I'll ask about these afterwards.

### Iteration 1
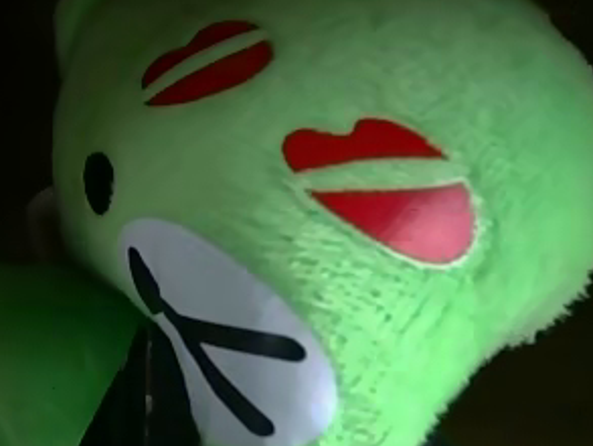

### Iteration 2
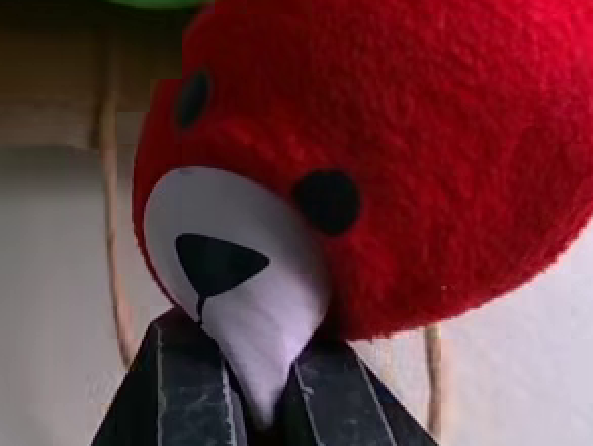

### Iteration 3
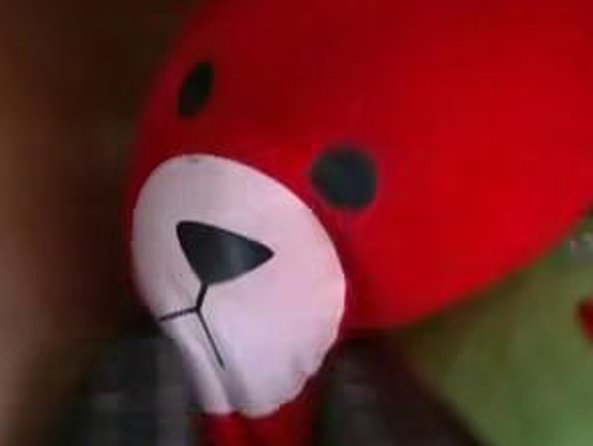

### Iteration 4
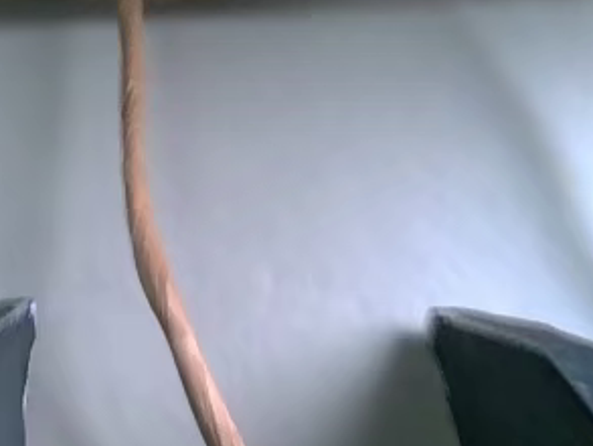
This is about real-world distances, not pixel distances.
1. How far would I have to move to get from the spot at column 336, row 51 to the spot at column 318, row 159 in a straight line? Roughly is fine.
~2 cm
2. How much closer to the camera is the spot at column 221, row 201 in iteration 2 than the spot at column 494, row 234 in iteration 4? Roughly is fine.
5 cm
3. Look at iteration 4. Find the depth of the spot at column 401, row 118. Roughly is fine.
~13 cm
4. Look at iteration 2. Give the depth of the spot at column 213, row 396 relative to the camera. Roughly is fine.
~7 cm
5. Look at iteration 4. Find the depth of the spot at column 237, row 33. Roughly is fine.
~13 cm
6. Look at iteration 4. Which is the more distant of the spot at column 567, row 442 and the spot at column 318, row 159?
the spot at column 318, row 159
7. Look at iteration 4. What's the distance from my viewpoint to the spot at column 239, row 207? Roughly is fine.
~12 cm
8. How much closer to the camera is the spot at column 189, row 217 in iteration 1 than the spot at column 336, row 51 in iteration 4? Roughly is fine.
6 cm
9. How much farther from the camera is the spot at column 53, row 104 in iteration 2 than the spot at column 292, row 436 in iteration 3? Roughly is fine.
10 cm
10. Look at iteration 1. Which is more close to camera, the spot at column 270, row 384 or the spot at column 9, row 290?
the spot at column 270, row 384
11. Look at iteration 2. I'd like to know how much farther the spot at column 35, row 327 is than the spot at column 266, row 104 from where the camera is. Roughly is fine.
~10 cm
